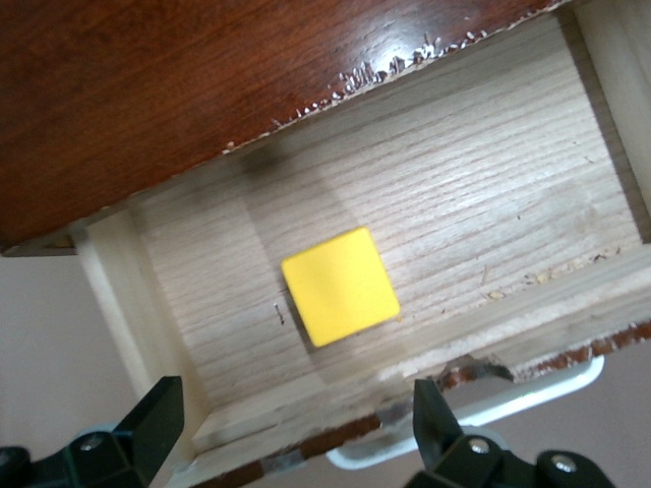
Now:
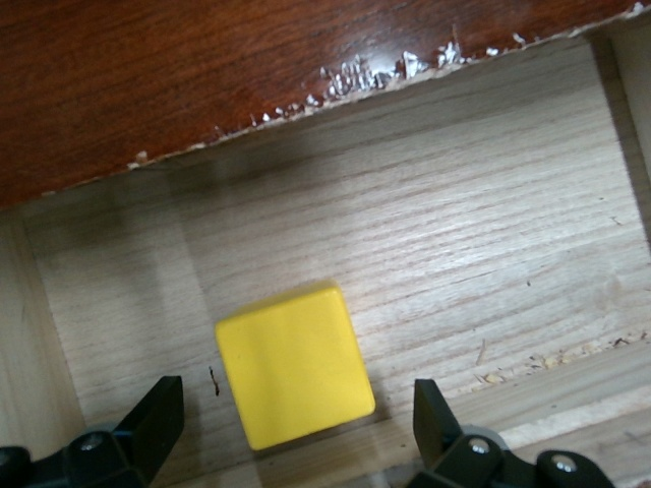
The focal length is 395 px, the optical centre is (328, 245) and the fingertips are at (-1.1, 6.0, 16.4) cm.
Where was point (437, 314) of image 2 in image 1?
[446, 248]
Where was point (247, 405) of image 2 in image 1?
[309, 315]
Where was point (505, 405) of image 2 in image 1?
[503, 310]
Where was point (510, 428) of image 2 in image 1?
[504, 322]
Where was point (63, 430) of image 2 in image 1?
[176, 355]
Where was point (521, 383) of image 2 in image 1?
[518, 297]
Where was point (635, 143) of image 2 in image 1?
[600, 94]
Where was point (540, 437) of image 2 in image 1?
[527, 327]
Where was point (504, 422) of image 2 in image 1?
[501, 320]
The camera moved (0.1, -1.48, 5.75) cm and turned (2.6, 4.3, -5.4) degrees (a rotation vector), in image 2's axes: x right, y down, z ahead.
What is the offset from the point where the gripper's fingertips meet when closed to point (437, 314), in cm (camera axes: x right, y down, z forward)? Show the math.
Match in image 1: (446, 248)
Lens distortion: small
With the camera's turn undone = (446, 248) rotated by (-2.6, -4.3, 5.4) degrees = (413, 275)
Parallax in y = 275 - 314 = -39 px
Pixels from centre = 275 - 245 = 30 px
Depth = (focal length * move down - pixels from centre * move ahead) / parallax = (395 * (-1.48) - 30 * 5.75) / (-39) = (-584.6 - 172.5) / (-39) = -757.1 / (-39) = 19.4 cm
Right of the camera = (x - centre x) * depth / focal length = (437 - 328) * 19.4 / 395 = 5.4 cm
Down from the camera = (y - centre y) * depth / focal length = (314 - 245) * 19.4 / 395 = 3.4 cm
From the fingertips = (right, down, depth) - fingertips = (5.4, 3.4, 19.4) - (-1.1, 6.0, 16.4) = (6.5, -2.6, 3.0) cm
Between the fingers? no
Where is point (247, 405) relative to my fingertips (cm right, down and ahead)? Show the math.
Match in image 1: (309, 315)
Lens distortion: small
With the camera's turn undone = (309, 315) rotated by (-2.6, -4.3, 5.4) degrees = (271, 331)
Parallax in y = 331 - 405 = -74 px
Pixels from centre = 331 - 245 = 86 px
Depth = (focal length * move down - pixels from centre * move ahead) / parallax = (395 * (-1.48) - 86 * 5.75) / (-74) = (-584.6 - 494.5) / (-74) = -1079.1 / (-74) = 14.6 cm
Right of the camera = (x - centre x) * depth / focal length = (247 - 328) * 14.6 / 395 = -3.0 cm
Down from the camera = (y - centre y) * depth / focal length = (405 - 245) * 14.6 / 395 = 5.9 cm
From the fingertips = (right, down, depth) - fingertips = (-3.0, 5.9, 14.6) - (-1.1, 6.0, 16.4) = (-1.9, -0.1, -1.8) cm
Between the fingers? yes
